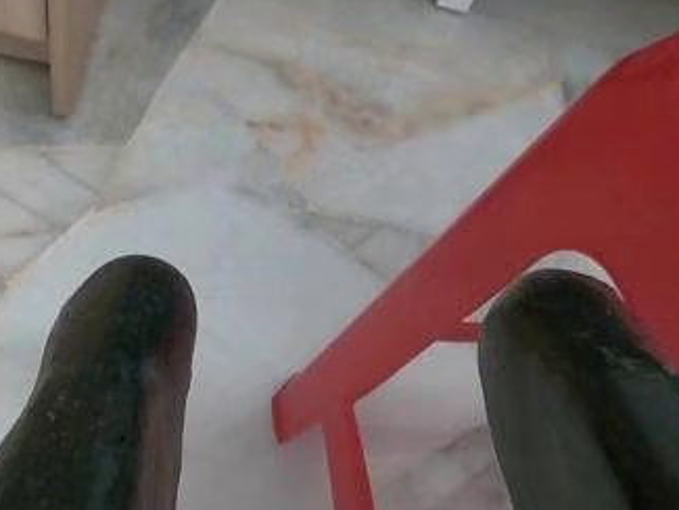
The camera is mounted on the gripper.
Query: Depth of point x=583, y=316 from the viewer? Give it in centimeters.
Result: 9.1cm
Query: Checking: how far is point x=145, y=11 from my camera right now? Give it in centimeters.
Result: 85.0cm
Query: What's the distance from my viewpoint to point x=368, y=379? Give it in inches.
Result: 20.5in
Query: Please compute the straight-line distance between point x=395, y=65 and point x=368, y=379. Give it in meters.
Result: 0.473m
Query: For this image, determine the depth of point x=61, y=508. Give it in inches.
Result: 2.3in
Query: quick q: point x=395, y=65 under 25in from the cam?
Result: no
